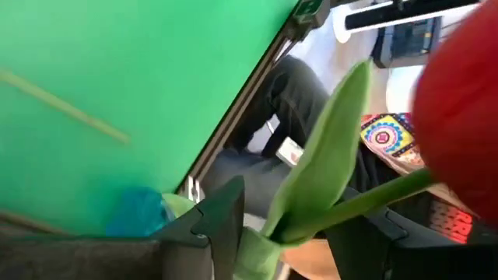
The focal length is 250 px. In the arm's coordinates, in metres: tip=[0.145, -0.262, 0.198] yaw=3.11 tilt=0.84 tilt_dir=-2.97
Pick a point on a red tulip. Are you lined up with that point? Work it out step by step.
Red tulip: pixel (455, 104)
Going straight down, the gripper lands at: (106, 134)
Gap right in the image ≈ -0.028 m (as if seen from straight overhead; perspective puts the point's pixel right of the landing spot)
Gap up in the image ≈ 0.038 m
Image right, in the arm's axes = (cos(yaw), sin(yaw)) = (cos(3.11), sin(3.11)) = (-1.000, 0.032)
Image up, in the arm's axes = (-sin(yaw), cos(yaw)) = (-0.032, -1.000)
Move = gap right * image right + gap up * image up = -0.028 * (-1.000, 0.032) + 0.038 * (-0.032, -1.000) = (0.027, -0.039) m
New position = tip + move = (0.145, -0.262) + (0.027, -0.039) = (0.172, -0.301) m
Length of the move = sqrt(0.027^2 + (-0.039)^2) = 0.047 m
Lined up (within 0.02 m)? 0.047 >= 0.02, so no
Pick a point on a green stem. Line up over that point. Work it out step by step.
Green stem: pixel (410, 183)
Going straight down, the gripper lands at: (106, 134)
Gap right in the image ≈ -0.018 m (as if seen from straight overhead; perspective puts the point's pixel right of the landing spot)
Gap up in the image ≈ 0.019 m (as if seen from straight overhead; perspective puts the point's pixel below the landing spot)
Image right, in the arm's axes = (cos(yaw), sin(yaw)) = (cos(3.11), sin(3.11)) = (-1.000, 0.032)
Image up, in the arm's axes = (-sin(yaw), cos(yaw)) = (-0.032, -1.000)
Move = gap right * image right + gap up * image up = -0.018 * (-1.000, 0.032) + 0.019 * (-0.032, -1.000) = (0.017, -0.020) m
New position = tip + move = (0.145, -0.262) + (0.017, -0.020) = (0.162, -0.282) m
Length of the move = sqrt(0.017^2 + (-0.020)^2) = 0.026 m
Lined up already (within 0.02 m)? 0.026 >= 0.02, so no
